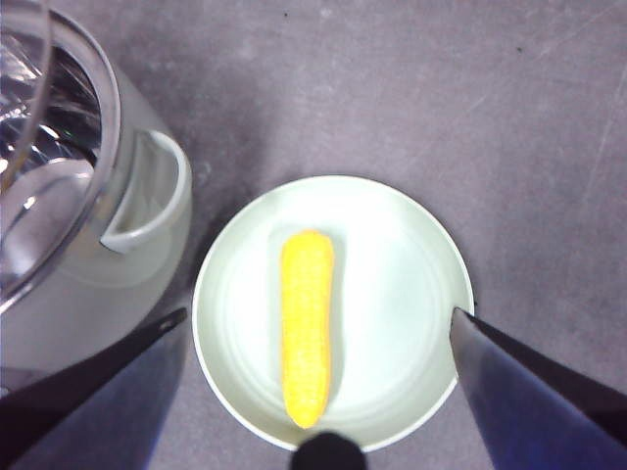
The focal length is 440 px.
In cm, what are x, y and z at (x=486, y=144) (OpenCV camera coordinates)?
(14.3, -7.7, 38.3)

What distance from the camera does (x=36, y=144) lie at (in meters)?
0.38

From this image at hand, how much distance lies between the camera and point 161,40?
450mm

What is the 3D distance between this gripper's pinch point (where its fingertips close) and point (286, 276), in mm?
183

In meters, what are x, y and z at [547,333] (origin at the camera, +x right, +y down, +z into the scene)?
(0.166, 0.074, 0.327)

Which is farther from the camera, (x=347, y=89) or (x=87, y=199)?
(x=347, y=89)

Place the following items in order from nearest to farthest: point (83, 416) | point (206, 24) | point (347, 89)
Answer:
point (83, 416)
point (347, 89)
point (206, 24)

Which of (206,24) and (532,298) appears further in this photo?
(206,24)

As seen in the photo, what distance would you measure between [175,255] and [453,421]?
22.8 centimetres

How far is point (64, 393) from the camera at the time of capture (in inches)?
2.86

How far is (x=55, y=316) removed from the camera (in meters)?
0.24

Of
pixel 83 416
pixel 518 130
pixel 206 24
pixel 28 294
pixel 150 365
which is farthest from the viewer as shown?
pixel 206 24

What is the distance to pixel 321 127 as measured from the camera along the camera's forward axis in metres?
0.40

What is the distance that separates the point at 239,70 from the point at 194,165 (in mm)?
110

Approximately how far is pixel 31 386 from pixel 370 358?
27.6 cm

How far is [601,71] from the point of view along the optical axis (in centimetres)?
40.1

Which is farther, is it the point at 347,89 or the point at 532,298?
the point at 347,89

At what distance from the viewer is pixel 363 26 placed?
43.8 centimetres

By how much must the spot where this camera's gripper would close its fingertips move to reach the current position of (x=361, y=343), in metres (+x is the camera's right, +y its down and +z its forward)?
(0.030, 0.056, 0.197)

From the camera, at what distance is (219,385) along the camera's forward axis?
12.15 inches

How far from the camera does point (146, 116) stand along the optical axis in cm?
27.5

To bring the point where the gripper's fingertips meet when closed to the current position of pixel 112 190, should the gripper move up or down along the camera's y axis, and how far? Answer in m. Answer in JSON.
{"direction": "up", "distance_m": 0.050}

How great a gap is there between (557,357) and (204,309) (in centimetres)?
26.0

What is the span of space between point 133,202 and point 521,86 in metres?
0.34

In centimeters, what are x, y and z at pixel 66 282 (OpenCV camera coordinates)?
(-13.5, 2.6, 23.5)

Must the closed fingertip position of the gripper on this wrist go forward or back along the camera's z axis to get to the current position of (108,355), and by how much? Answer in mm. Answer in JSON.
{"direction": "back", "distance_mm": 41}

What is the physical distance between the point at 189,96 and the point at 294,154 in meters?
0.12
